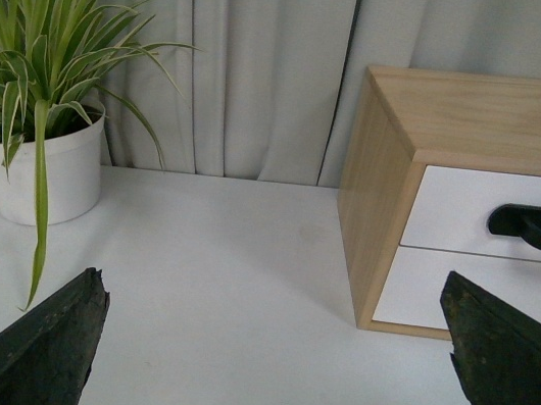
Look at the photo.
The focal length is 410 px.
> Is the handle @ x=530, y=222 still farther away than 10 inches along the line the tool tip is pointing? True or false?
false
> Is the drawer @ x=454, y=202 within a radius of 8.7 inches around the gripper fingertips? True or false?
false
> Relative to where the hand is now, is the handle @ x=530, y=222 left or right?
Confirmed: right.
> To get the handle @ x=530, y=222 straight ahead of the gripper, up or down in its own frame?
You'd move down.
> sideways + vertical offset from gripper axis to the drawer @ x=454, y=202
It's 6.8 inches right and 3.6 inches down.
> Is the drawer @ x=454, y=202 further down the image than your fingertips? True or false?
False.
